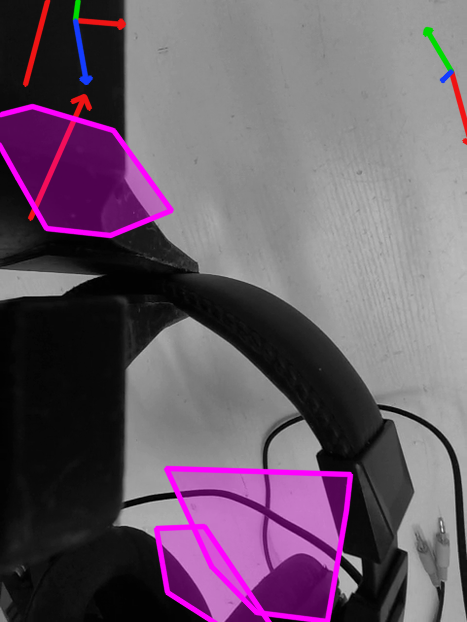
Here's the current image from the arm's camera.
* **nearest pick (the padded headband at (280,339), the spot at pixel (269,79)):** padded headband at (280,339)
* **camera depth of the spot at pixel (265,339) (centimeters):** 9.5
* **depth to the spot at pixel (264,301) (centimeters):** 10.5
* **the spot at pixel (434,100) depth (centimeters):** 20.4
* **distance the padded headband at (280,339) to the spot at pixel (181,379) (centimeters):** 20.0
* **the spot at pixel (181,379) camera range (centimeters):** 28.4
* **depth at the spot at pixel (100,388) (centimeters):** 3.2
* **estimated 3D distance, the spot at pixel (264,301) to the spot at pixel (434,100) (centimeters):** 17.9
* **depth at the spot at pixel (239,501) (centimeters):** 30.0
